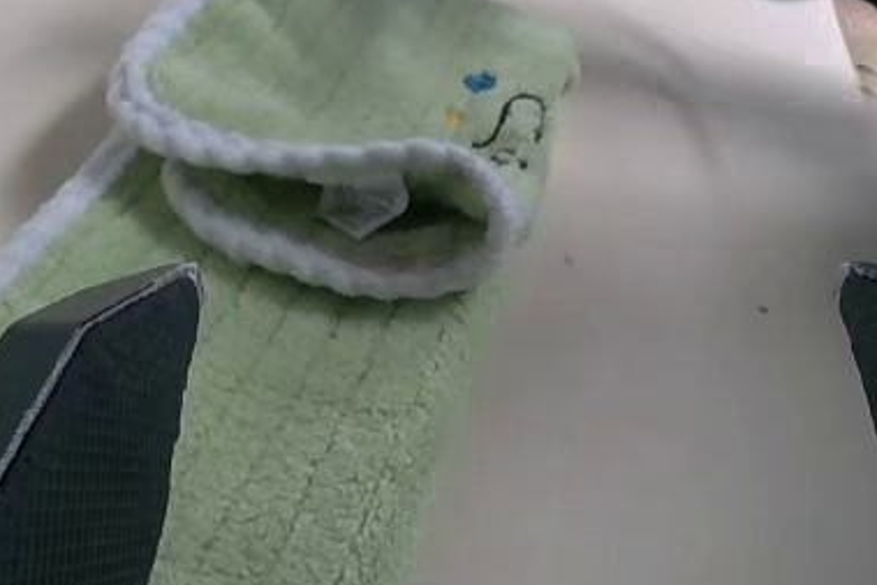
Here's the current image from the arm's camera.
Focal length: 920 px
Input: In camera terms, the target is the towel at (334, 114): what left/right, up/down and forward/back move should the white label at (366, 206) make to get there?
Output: Left 1.2 centimeters / up 2.6 centimeters / forward 3.5 centimeters
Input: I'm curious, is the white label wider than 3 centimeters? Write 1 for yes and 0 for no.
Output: 0
